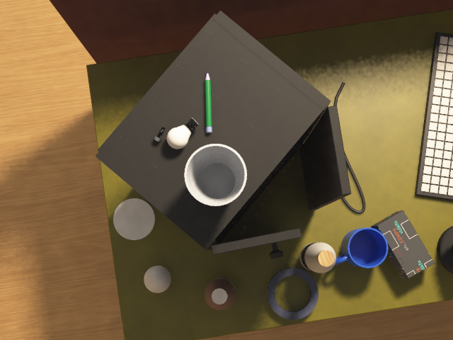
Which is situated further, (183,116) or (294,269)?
(294,269)

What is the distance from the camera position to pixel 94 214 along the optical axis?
7.805 ft

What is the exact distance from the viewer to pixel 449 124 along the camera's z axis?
5.581 ft

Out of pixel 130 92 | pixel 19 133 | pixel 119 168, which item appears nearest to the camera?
pixel 119 168

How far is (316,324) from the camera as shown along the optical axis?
2.341 meters

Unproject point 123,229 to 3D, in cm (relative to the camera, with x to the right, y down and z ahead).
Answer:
(-22.0, 12.8, 169.6)

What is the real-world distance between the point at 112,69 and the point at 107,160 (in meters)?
0.593

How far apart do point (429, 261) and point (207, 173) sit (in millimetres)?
645

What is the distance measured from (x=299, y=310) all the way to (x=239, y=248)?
546 mm

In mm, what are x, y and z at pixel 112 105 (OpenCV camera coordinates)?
(-249, -139, 1727)

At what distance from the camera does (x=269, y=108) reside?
1.190 metres

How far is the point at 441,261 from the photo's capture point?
167.0cm

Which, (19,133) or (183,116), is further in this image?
(19,133)

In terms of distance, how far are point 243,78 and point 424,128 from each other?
64.8 centimetres

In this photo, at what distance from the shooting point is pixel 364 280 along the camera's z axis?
1685 millimetres

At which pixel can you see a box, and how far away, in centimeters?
[404,245], 161.6 centimeters

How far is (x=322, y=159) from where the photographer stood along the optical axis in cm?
134.2

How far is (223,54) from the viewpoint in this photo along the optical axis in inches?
47.17

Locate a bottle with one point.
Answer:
(318,257)
